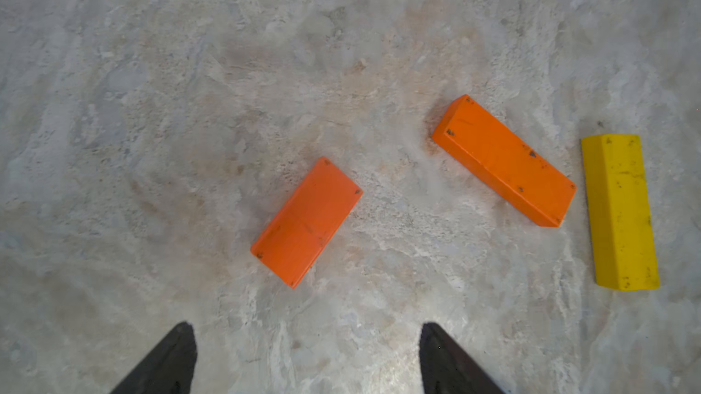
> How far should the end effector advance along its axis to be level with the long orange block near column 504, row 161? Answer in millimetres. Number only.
103
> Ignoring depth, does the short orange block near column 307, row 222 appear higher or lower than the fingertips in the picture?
higher
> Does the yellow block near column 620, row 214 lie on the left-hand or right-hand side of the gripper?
right
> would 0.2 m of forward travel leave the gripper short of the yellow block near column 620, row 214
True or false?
false
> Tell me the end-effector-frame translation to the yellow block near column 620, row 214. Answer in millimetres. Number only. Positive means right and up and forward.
(197, -28, 96)
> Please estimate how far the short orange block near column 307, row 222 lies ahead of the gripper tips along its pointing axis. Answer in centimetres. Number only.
7
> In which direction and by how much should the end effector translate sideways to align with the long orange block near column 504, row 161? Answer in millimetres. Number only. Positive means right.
118
